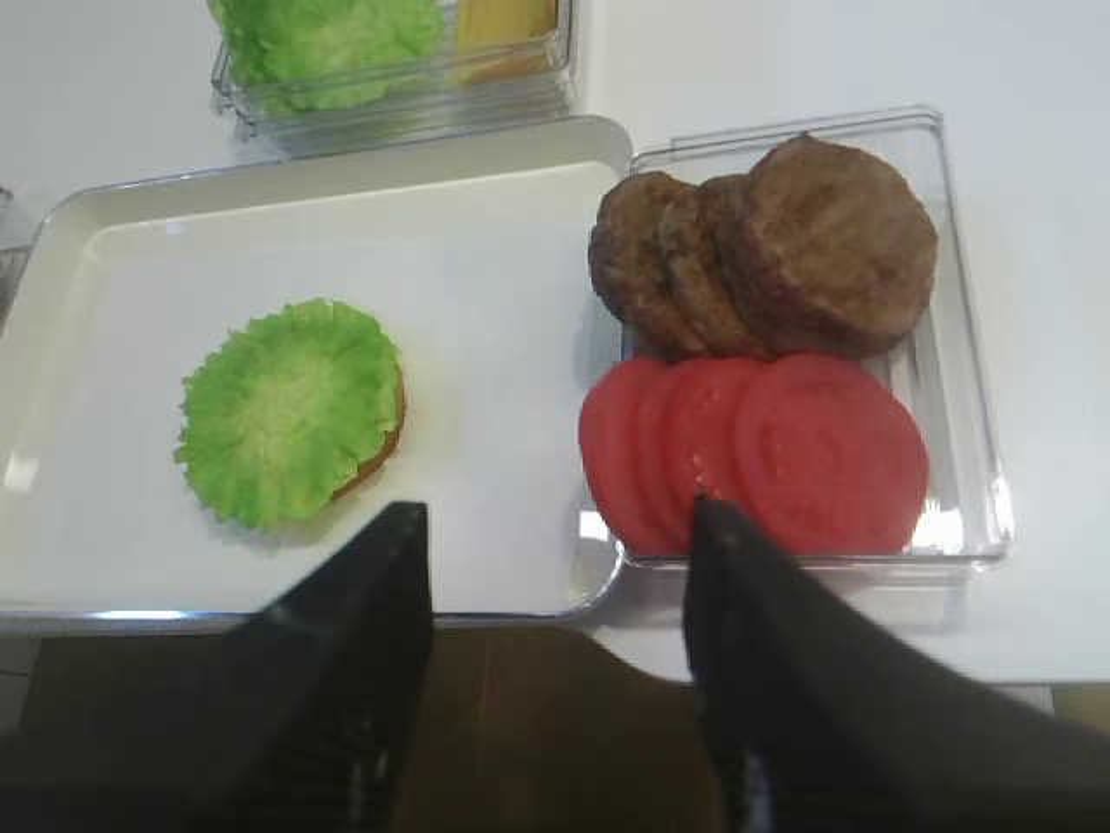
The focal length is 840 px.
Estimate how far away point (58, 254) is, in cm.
51.1
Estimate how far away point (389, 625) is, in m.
0.10
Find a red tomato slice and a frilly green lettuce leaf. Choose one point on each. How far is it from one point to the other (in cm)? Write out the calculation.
Red tomato slice: pixel (829, 450), depth ~ 32.6 cm
Frilly green lettuce leaf: pixel (295, 403), depth ~ 41.1 cm
Offset across the image ~ 23.2 cm
Depth offset = 41.1 - 32.6 = 8.5 cm
Distance = sqrt(offset across the image**2 + depth offset**2) = sqrt(23.2**2 + 8.5**2) = 24.7 cm
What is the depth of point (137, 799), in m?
0.05
